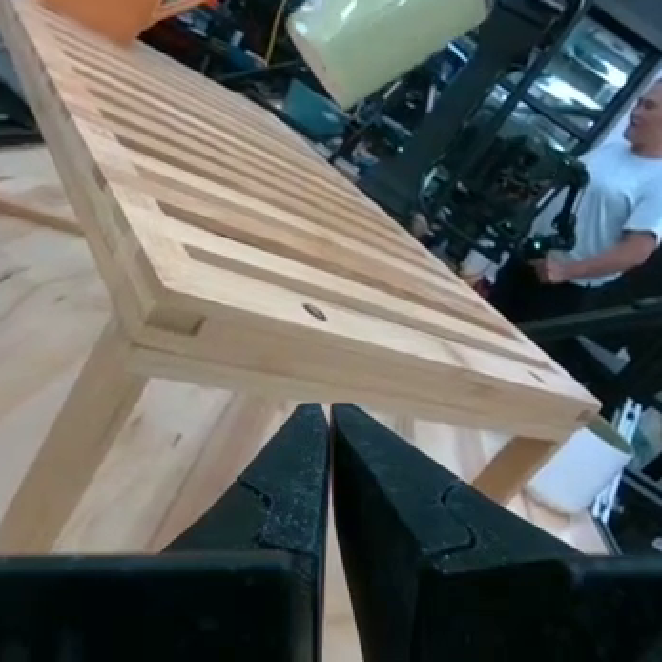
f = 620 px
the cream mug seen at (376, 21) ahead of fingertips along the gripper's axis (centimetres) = 39.3
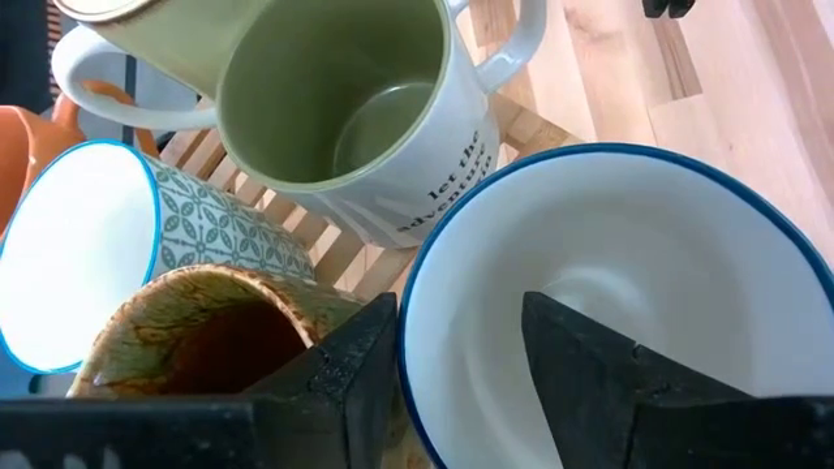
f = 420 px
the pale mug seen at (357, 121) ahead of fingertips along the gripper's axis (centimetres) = 13.4
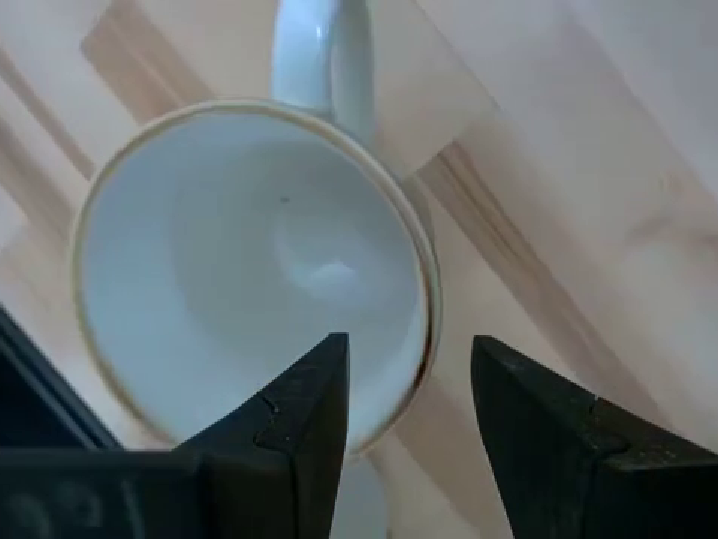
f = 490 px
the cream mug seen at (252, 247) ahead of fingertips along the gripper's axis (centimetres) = 8.3
